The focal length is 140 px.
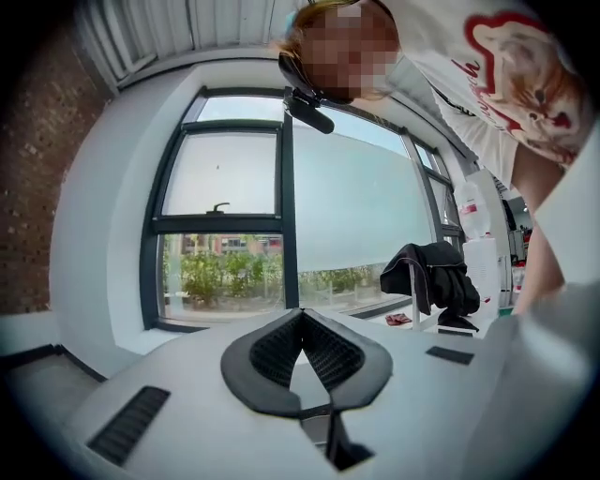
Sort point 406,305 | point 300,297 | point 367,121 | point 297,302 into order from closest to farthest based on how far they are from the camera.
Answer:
point 297,302 < point 300,297 < point 406,305 < point 367,121

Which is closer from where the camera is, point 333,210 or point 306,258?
point 306,258

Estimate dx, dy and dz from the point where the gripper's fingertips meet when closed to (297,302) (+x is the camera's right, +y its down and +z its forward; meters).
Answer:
(-0.027, 0.307, 0.645)

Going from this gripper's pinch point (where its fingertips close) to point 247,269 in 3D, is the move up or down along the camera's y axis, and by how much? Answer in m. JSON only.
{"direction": "down", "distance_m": 0.141}

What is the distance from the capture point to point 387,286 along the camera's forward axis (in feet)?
2.056

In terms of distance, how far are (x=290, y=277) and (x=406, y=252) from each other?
1.981 ft

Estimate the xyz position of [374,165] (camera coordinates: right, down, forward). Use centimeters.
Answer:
(74.6, -74.4, 124.8)

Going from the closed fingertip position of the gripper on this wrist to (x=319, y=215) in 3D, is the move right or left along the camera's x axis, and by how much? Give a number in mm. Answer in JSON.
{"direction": "right", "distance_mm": 121}

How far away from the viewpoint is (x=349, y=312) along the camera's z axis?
0.881 meters

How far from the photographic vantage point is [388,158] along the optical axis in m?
1.342

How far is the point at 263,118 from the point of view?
105.2 cm

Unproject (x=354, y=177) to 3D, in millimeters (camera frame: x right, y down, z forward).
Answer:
(472, -535, 1140)

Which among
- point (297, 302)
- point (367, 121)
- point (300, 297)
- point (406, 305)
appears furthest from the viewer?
point (367, 121)

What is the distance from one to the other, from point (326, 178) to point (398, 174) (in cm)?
97.7

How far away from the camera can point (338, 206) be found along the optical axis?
1039mm

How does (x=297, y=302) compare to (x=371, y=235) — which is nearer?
(x=297, y=302)

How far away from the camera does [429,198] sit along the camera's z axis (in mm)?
1370

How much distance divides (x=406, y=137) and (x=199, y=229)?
275.5 centimetres

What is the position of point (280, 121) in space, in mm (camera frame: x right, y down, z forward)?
(-173, -1005, 1001)

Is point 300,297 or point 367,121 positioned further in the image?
point 367,121

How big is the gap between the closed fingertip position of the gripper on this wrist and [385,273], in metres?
0.694

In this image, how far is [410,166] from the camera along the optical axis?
144.3cm

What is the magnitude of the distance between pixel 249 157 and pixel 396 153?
170.5 centimetres

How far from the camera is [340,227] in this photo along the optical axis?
3.317ft

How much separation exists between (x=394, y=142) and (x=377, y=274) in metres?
1.819

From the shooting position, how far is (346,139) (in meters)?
1.233

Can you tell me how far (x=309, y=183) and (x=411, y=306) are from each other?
4.353 ft
